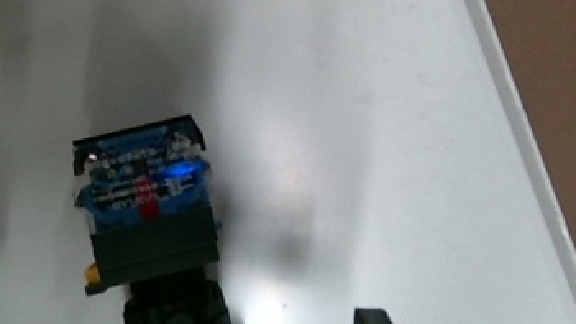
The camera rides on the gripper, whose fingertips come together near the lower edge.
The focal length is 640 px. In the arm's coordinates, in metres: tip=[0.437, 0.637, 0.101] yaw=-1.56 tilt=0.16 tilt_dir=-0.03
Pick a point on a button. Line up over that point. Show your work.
Button: pixel (158, 255)
Going straight down, the gripper lands at: (172, 321)
Gap right in the picture: about -0.004 m
Gap up in the picture: about 0.017 m
Picture right, in the arm's axes = (cos(yaw), sin(yaw)) = (cos(-1.56), sin(-1.56)) = (0.011, -1.000)
Picture up, in the arm's axes = (-sin(yaw), cos(yaw)) = (1.000, 0.011)
Move = gap right * picture right + gap up * picture up = -0.004 * (0.011, -1.000) + 0.017 * (1.000, 0.011) = (0.017, 0.004) m
Goal = tip + move = (0.437, 0.637) + (0.017, 0.004) = (0.454, 0.641) m
Distance to move = sqrt(0.017^2 + 0.004^2) = 0.017 m
Lined up before moving (within 0.02 m)? 0.017 < 0.02, so yes
